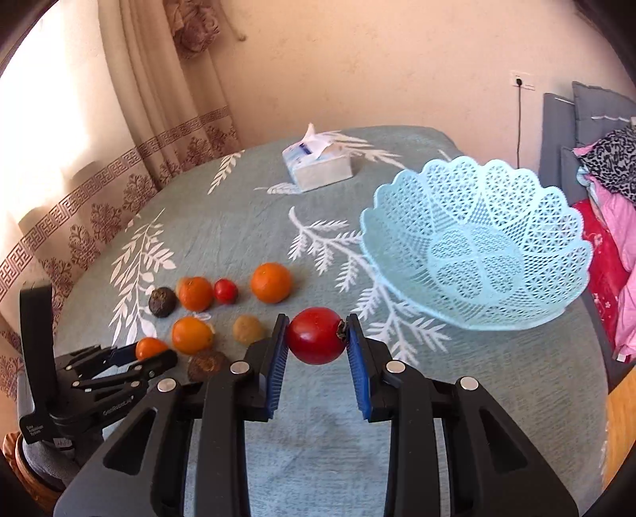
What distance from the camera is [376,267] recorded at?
0.583 feet

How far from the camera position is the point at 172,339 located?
0.193 metres

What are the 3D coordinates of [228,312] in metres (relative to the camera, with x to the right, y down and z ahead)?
(-0.088, 0.053, 0.235)

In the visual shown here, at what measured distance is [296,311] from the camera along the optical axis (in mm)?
217

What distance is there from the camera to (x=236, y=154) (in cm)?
56.2

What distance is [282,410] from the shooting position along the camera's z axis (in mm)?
153

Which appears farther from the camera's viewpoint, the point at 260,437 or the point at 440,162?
the point at 440,162

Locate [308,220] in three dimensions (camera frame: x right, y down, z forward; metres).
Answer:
(-0.008, -0.053, 0.316)

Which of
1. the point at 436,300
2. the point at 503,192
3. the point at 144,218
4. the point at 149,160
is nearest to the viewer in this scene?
the point at 436,300

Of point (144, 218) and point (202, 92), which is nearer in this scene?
point (144, 218)

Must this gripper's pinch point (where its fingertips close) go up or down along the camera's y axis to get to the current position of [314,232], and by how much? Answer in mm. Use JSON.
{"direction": "up", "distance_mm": 71}

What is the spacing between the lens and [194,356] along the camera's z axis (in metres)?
0.181

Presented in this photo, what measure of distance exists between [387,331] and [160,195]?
0.668 meters

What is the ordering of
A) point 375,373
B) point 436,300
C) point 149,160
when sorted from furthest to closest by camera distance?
1. point 149,160
2. point 436,300
3. point 375,373

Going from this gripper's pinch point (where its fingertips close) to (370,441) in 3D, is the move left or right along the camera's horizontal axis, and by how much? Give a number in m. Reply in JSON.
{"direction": "right", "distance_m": 0.035}

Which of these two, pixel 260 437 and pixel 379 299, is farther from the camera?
pixel 379 299

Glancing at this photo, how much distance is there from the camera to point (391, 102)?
2.998 feet

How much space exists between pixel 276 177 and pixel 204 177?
0.753ft

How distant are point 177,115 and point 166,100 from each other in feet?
0.263

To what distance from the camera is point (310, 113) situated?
1.008 meters

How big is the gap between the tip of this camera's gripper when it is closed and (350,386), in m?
0.064

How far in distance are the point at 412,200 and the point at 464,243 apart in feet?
0.246

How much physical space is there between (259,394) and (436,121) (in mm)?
1267

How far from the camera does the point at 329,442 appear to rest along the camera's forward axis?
128 mm

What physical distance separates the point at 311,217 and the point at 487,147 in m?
1.227

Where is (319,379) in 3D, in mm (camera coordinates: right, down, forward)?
(4, 87, 166)

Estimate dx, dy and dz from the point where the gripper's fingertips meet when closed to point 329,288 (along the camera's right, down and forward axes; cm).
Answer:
(1.3, -1.1, 10.0)
